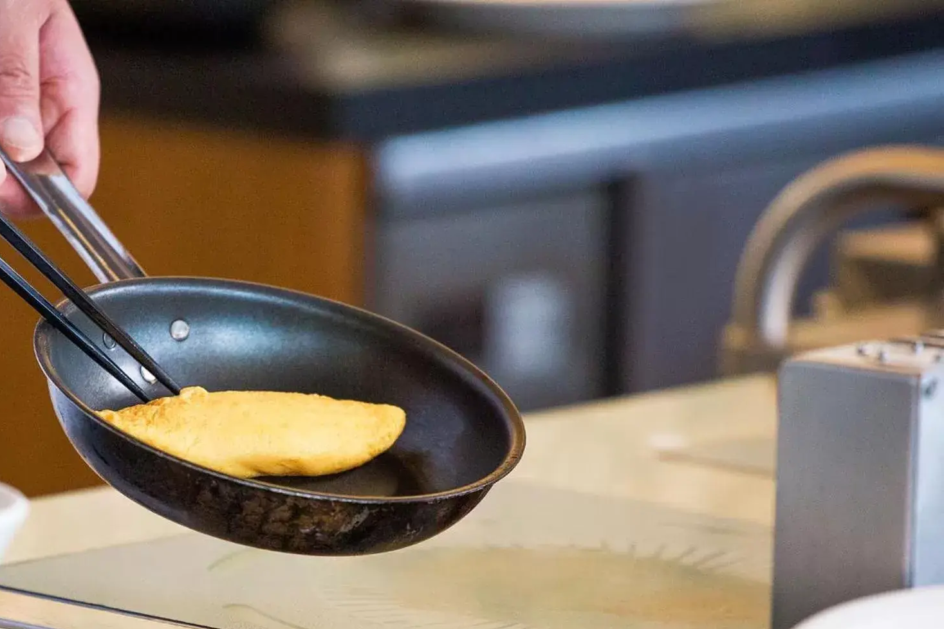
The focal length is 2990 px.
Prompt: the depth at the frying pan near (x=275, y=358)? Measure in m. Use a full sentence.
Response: From the viewpoint of this photo, the frying pan near (x=275, y=358) is 1.504 m away.

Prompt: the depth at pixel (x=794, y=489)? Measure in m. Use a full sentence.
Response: From the viewpoint of this photo, pixel (x=794, y=489) is 1.310 m away.

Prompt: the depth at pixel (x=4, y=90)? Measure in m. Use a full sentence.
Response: From the viewpoint of this photo, pixel (x=4, y=90) is 1.575 m away.

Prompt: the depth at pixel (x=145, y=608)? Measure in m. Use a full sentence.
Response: From the viewpoint of this photo, pixel (x=145, y=608) is 1.446 m away.

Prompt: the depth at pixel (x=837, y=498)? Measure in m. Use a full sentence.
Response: From the viewpoint of this photo, pixel (x=837, y=498) is 1.290 m away.

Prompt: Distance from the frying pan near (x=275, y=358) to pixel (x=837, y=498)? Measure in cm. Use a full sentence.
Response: distance from pixel (x=837, y=498) to the frying pan near (x=275, y=358) is roughly 33.1 cm

